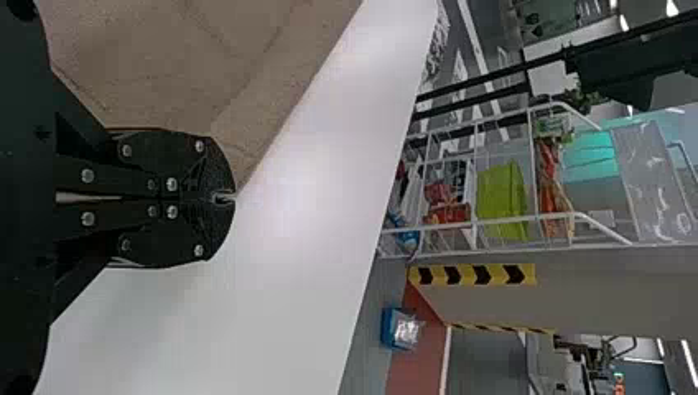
1. What's the depth to the spot at pixel (608, 173)?
around 2.23 meters
2. What is the distance between the camera and the spot at pixel (404, 188)?
around 2.28 meters
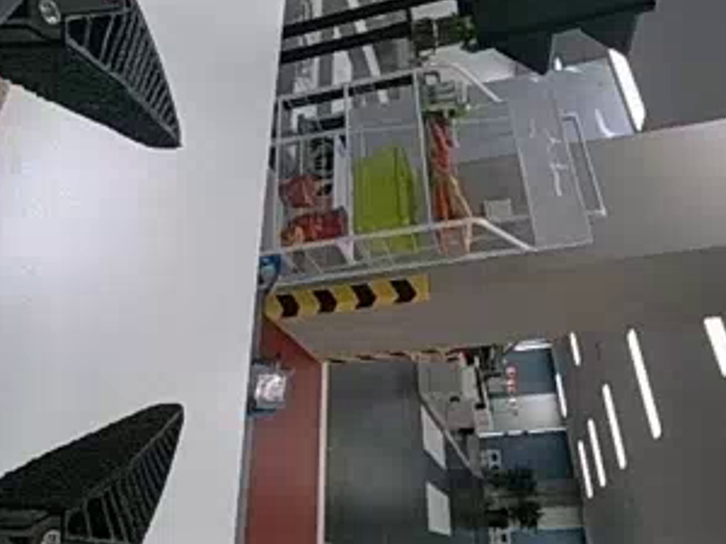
3. What's the depth to the spot at pixel (623, 317)?
around 2.66 meters
4. What is the distance between the camera and the spot at pixel (376, 441)?
around 4.42 meters
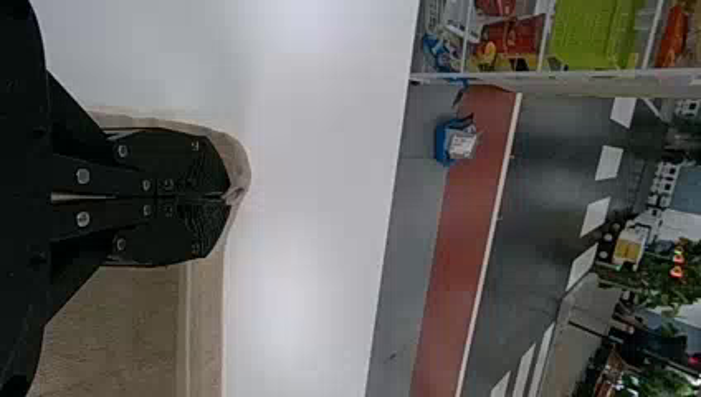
5. What's the depth to the spot at pixel (227, 81)?
around 0.31 meters
6. What is the distance between the camera and the spot at pixel (589, 217)?
around 5.96 meters
